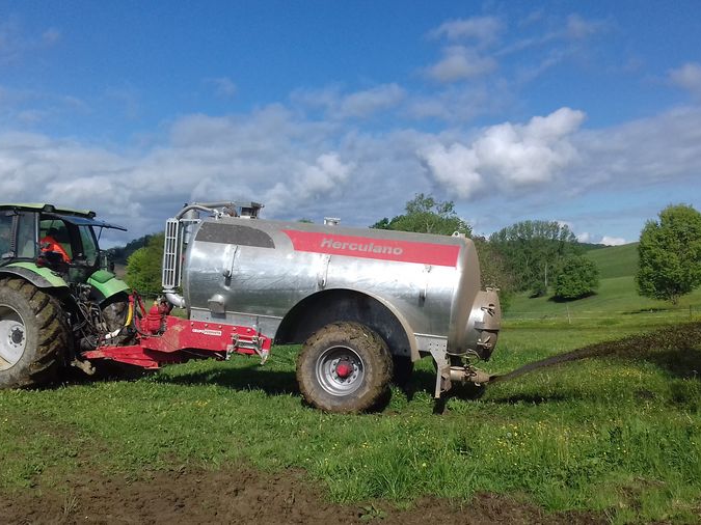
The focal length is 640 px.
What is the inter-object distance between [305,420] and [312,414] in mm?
351

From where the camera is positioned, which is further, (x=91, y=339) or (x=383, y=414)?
(x=91, y=339)

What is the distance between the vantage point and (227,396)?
8.84 m

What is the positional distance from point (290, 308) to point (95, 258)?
4.26 meters

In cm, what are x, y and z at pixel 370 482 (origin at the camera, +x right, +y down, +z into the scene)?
(16, 180, 519)

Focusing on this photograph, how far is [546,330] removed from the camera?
118 feet

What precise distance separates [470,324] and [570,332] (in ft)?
83.2

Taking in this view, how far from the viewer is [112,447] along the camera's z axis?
6330 millimetres

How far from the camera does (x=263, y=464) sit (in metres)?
5.80

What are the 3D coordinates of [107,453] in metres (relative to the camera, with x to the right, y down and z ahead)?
(-2.33, 1.84, 6.15)

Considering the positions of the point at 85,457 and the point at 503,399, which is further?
the point at 503,399

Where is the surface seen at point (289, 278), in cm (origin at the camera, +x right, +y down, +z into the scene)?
(-81, 21, 847)

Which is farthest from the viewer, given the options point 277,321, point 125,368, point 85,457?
point 125,368

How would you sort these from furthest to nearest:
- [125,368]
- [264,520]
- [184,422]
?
[125,368] → [184,422] → [264,520]

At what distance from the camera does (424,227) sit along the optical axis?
50705mm

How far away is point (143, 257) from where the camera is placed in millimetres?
41942

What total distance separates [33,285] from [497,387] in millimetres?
6993

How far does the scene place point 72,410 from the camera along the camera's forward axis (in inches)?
310

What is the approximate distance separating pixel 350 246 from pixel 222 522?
4366mm

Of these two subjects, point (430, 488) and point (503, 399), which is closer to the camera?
point (430, 488)

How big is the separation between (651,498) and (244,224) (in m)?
6.04

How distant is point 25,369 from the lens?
894 centimetres

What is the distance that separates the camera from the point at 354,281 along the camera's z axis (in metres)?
8.28
